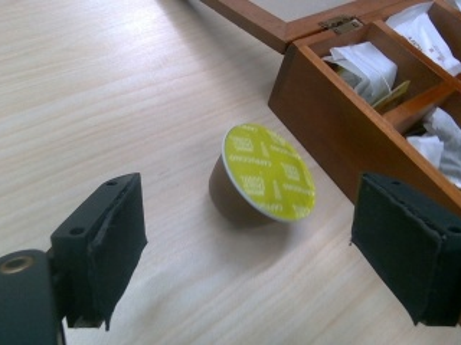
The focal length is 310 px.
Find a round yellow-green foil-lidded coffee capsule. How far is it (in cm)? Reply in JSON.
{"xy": [268, 174], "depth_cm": 14.0}
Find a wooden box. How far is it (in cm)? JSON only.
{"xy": [352, 137], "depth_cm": 16.0}
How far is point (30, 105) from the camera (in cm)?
18.6
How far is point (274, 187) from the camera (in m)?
0.137
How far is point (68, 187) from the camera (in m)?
0.163
